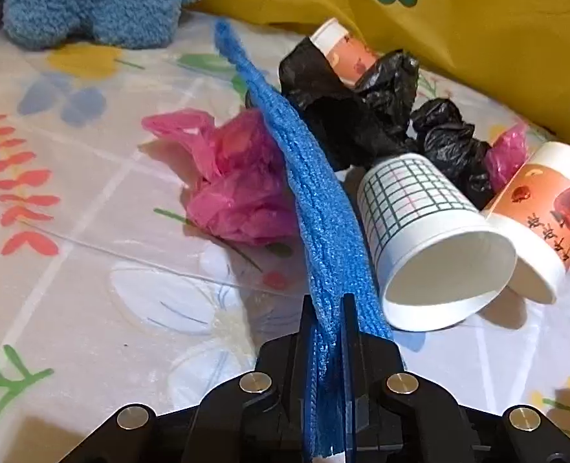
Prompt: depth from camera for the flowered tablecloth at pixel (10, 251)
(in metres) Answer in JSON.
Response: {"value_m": 0.147}

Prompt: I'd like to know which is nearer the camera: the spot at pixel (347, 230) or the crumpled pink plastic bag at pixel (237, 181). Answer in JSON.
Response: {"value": "spot at pixel (347, 230)"}

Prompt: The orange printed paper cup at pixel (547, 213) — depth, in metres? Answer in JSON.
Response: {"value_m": 0.174}

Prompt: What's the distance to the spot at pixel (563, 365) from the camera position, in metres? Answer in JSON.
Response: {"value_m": 0.195}

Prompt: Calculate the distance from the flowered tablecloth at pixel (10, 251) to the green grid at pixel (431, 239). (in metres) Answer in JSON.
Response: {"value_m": 0.184}

